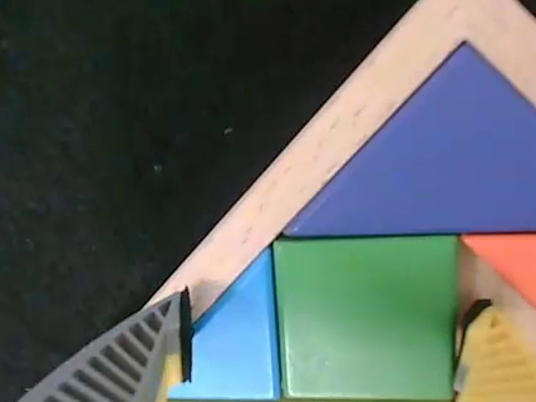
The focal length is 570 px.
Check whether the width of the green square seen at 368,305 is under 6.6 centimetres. Yes
